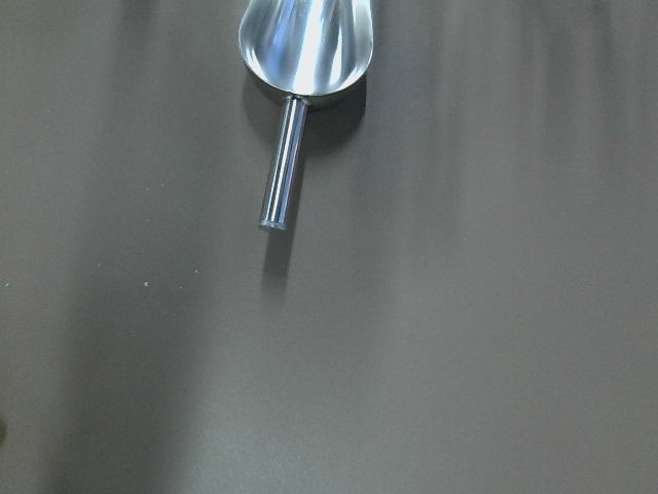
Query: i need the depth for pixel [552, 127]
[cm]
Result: It's about 38.9 centimeters away.
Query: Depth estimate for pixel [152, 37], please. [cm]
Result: The depth is 36.8 centimeters.
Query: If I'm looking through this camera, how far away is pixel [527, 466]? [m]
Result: Approximately 0.358 meters.
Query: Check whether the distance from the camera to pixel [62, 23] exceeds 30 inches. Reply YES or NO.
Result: NO
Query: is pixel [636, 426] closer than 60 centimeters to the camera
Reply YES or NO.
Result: YES
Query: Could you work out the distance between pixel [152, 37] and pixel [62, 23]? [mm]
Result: They're about 69 millimeters apart.
